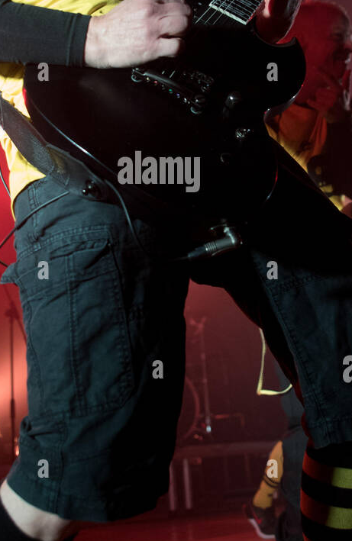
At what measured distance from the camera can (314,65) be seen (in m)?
2.32

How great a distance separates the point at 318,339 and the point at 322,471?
9.4 inches

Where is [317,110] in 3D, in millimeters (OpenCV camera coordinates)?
(463, -526, 2263)

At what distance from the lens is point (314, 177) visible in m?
2.28

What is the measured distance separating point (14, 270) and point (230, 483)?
5.85 m

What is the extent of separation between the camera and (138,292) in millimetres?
1045

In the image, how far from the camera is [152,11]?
3.25 ft

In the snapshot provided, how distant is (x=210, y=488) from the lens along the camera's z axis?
649cm

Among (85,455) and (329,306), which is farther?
(329,306)

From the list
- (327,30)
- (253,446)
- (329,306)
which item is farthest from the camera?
(253,446)

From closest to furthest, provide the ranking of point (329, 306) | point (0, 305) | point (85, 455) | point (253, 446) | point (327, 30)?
point (85, 455), point (329, 306), point (327, 30), point (253, 446), point (0, 305)

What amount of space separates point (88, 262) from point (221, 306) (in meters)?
8.85

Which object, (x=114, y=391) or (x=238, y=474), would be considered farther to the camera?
(x=238, y=474)

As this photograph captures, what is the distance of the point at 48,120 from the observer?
1.03m

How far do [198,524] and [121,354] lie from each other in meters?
4.47

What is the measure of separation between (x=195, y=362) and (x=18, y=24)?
7.95m

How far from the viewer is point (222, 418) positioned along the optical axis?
848 centimetres

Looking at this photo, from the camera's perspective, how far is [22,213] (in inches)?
45.3

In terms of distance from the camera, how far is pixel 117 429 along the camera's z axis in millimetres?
987

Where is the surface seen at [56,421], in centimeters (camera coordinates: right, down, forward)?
(-17, 21, 100)

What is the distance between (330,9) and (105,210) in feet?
5.71

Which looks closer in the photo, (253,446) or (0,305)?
(253,446)

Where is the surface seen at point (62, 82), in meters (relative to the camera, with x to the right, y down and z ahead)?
(-0.18, -0.29, 1.06)
